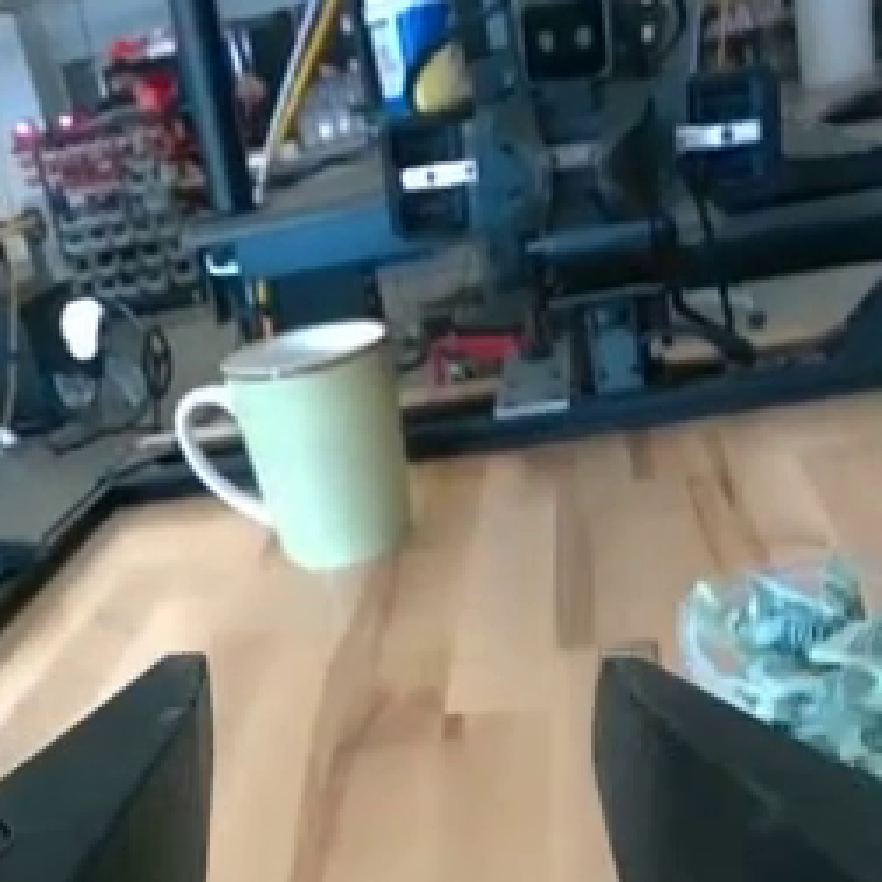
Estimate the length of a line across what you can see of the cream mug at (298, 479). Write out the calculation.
True size ≈ 11.0 cm
Edges: (275, 341), (313, 569)
Size in the image = sqrt((313 - 275)^2 + (569 - 341)^2) = 231 px
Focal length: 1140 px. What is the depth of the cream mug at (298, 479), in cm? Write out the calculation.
Distance from the camera = focal length * true size / size in the image = 1140 * 11.0 / 231 = 54.3 cm
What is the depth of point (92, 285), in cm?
336.7
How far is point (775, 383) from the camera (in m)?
0.526
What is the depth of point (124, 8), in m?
3.814
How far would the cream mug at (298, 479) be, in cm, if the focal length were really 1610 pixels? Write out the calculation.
Distance from the camera = focal length * true size / size in the image = 1610 * 11.0 / 231 = 76.7 cm
